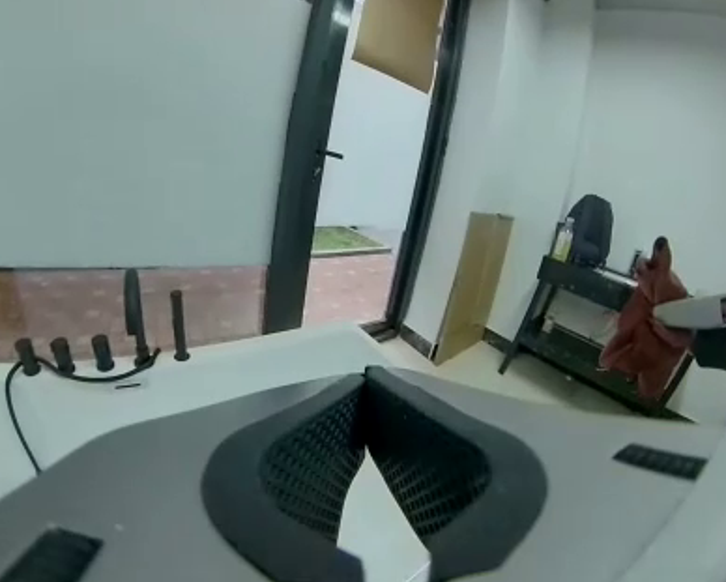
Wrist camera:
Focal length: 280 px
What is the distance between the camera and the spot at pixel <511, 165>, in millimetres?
About 1595 millimetres
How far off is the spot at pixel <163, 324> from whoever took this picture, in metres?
About 1.720 metres
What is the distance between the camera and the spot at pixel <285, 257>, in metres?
About 1.281 metres
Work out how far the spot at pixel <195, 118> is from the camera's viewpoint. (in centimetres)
About 81.5 centimetres
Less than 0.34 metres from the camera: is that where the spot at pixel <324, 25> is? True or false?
False
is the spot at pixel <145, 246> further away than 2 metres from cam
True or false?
False
